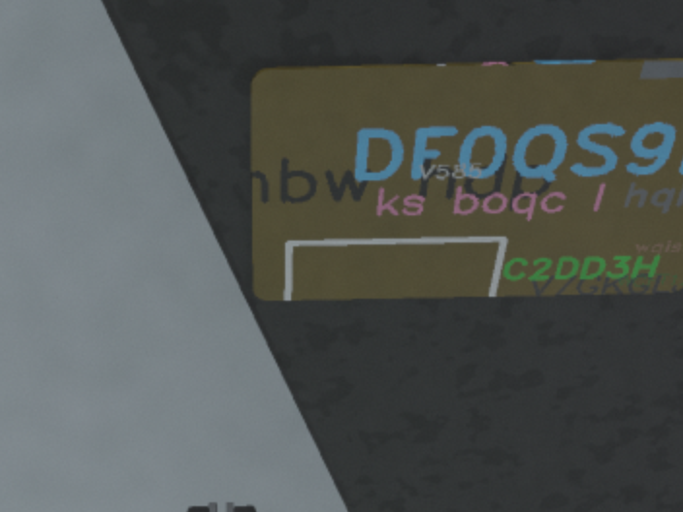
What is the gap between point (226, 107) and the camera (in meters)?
0.164

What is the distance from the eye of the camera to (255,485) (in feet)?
4.212

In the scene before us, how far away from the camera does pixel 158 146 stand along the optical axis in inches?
35.43

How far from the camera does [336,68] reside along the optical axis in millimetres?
160

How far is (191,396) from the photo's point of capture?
115.1 centimetres

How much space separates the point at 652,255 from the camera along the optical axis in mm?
196

